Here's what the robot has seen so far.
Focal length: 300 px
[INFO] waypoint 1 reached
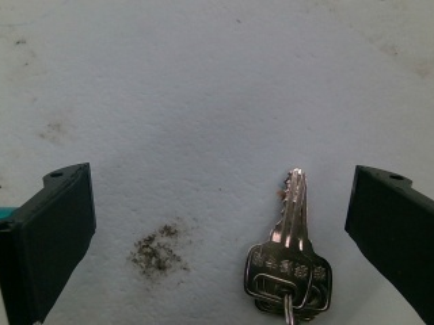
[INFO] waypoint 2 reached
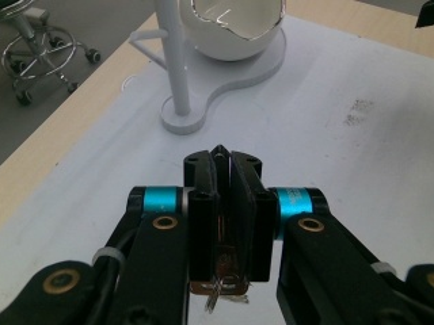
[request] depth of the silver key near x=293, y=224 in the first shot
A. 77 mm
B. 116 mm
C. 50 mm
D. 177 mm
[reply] B
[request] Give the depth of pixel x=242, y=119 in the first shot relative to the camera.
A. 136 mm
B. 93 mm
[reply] A
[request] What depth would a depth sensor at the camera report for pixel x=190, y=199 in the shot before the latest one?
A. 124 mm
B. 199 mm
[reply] A
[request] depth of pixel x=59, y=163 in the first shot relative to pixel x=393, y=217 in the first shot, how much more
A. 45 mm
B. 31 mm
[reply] A
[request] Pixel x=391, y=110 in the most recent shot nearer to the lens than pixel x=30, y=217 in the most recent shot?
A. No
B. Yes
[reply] A
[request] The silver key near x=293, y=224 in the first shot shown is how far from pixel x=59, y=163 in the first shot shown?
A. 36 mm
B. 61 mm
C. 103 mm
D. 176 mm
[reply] C
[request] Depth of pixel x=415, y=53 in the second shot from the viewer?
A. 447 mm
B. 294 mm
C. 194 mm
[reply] A
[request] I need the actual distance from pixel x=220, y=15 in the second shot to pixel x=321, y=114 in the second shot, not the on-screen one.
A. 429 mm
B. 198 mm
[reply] B
